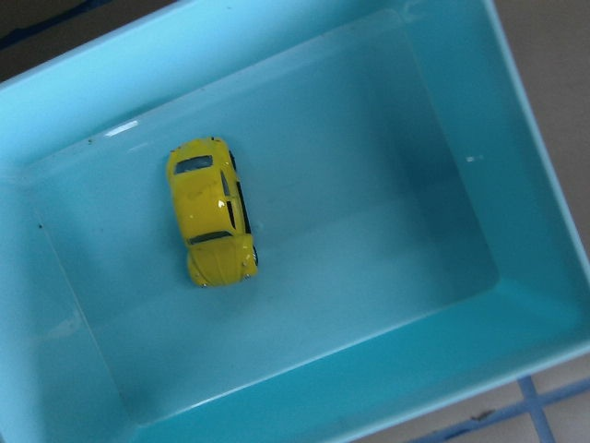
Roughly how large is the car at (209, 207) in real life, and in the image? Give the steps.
Physical size ≈ 10.2 cm
Edge pixels: (194, 139), (227, 284)
Size in the image = √((227 − 194)² + (284 − 139)²) = 149 px
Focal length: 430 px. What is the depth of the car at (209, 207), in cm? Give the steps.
Depth = focal length × physical size ÷ size in the image = 430 × 10.2 ÷ 149 = 29.4 cm
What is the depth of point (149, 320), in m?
0.314
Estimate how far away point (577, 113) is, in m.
0.289
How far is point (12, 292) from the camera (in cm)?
26.7
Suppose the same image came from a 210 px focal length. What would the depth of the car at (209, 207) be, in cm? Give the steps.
Depth = focal length × physical size ÷ size in the image = 210 × 10.2 ÷ 149 = 14.4 cm
